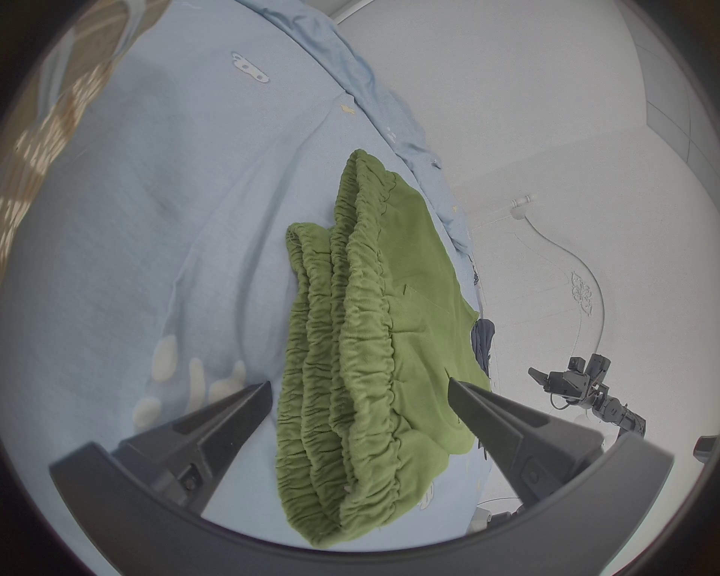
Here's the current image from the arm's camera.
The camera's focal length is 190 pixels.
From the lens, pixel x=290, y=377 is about 3 in away.
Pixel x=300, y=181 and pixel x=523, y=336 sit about 43 in from each other.
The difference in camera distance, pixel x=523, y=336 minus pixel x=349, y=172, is 25 in.
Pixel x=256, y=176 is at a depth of 4 in.
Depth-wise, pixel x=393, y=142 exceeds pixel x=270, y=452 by 13 in.
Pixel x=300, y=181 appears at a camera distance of 5 in.
